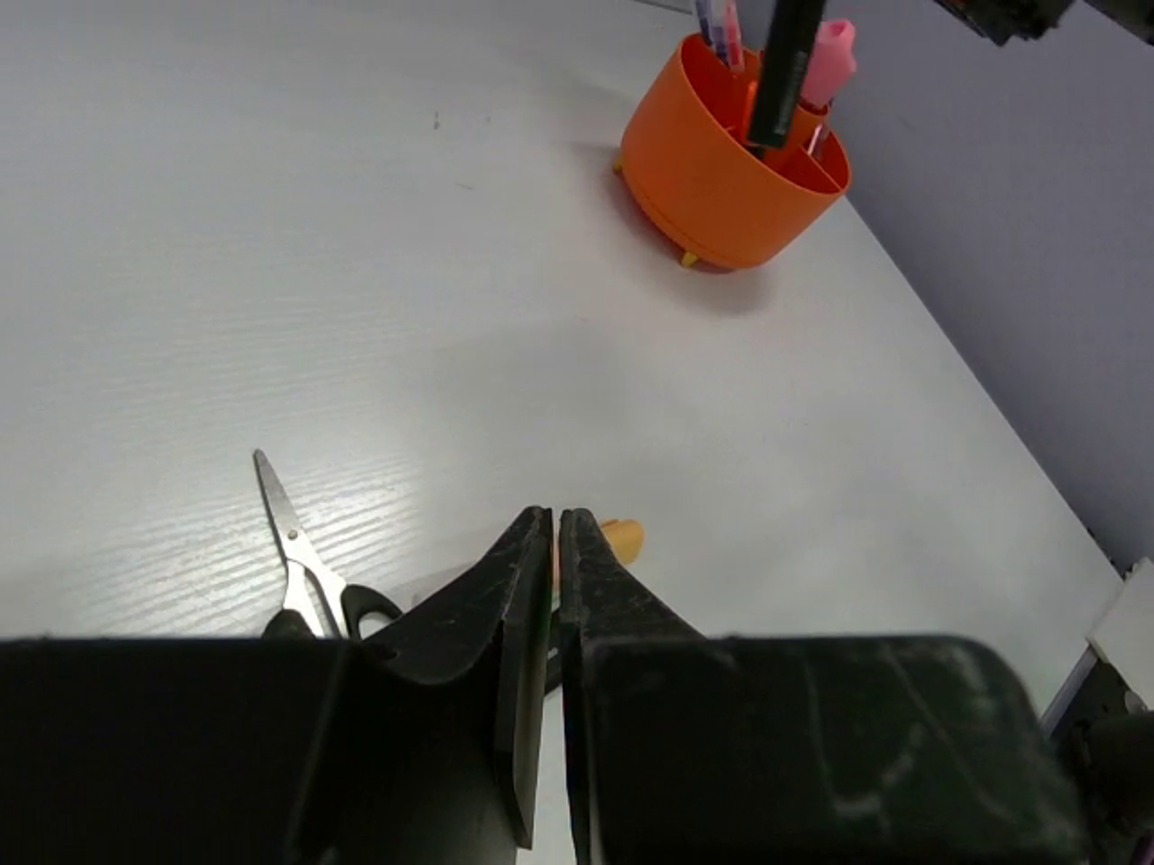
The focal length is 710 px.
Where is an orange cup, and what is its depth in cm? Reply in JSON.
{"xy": [731, 208], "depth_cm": 44.7}
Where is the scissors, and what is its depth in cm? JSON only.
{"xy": [347, 602], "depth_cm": 26.5}
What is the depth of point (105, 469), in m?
0.25
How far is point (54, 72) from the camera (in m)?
0.32
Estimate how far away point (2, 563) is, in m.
0.22
